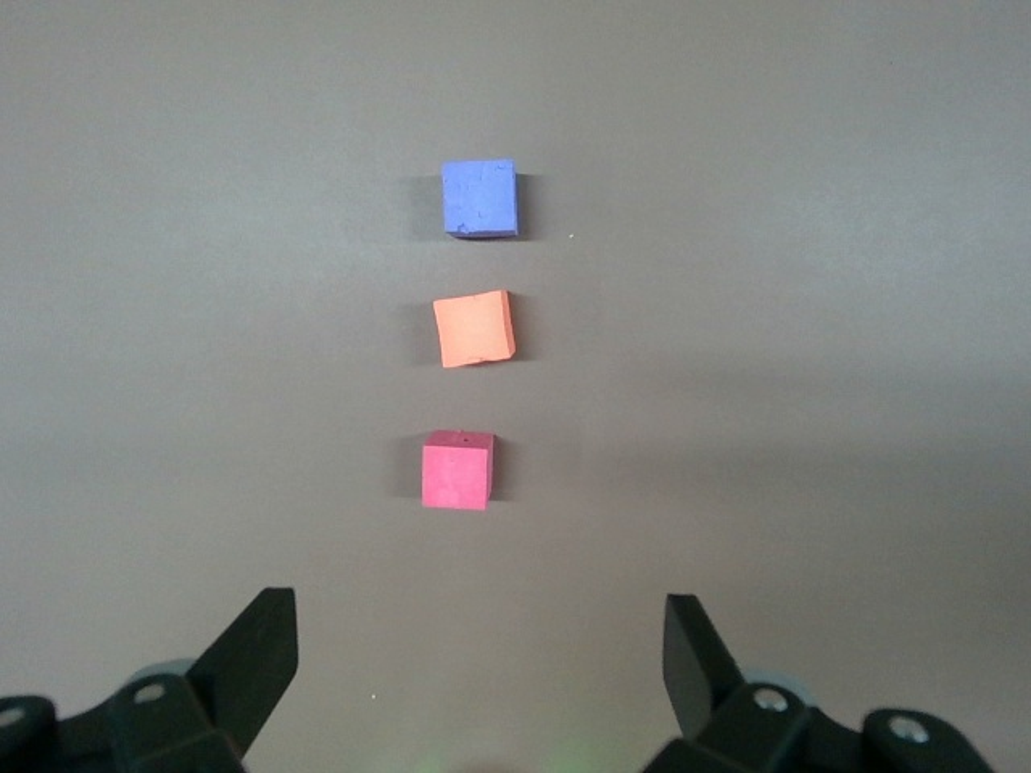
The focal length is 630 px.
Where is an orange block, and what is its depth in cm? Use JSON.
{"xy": [474, 322], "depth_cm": 54.9}
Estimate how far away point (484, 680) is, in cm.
67.0
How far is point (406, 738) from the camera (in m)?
0.687
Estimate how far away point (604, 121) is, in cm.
57.1
